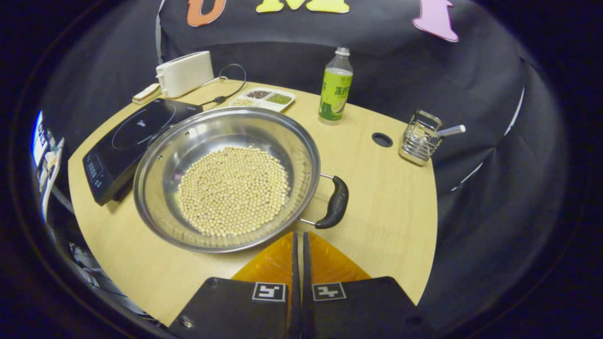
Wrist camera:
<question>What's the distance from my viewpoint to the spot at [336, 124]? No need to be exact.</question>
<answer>43 cm.</answer>
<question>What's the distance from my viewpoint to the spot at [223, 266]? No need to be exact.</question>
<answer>19 cm.</answer>
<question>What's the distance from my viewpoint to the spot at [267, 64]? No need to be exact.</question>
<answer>59 cm.</answer>
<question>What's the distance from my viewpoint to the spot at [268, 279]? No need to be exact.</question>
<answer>8 cm.</answer>
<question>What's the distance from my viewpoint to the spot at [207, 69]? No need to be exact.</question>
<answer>54 cm.</answer>
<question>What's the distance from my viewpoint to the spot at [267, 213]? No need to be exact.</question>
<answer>22 cm.</answer>
